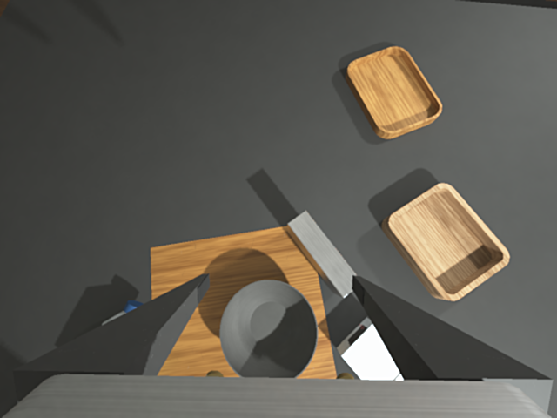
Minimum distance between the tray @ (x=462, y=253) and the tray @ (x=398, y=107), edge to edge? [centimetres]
12.0

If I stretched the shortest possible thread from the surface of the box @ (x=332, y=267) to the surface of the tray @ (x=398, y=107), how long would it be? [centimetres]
22.9

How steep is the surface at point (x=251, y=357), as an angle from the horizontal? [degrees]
46

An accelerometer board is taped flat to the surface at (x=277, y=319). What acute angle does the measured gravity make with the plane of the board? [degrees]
90

